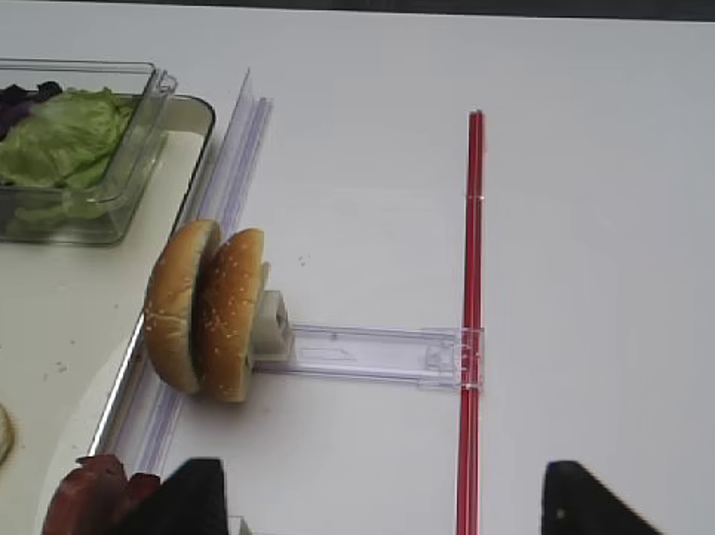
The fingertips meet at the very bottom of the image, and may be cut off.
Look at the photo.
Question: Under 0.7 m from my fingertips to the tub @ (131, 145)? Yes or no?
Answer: Yes

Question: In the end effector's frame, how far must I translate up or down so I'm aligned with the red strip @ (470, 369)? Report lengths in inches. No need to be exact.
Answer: Shift 4 in down.

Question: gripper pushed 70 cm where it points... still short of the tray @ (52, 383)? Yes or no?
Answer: No

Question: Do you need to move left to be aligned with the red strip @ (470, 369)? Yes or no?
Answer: No

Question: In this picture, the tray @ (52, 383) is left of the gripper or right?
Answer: Left, I think.

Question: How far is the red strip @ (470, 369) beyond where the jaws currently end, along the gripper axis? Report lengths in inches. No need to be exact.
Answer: That'd be 10 in.

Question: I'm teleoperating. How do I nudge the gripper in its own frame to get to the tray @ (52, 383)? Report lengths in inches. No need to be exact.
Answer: Move 7 in left, 4 in down and 10 in forward.

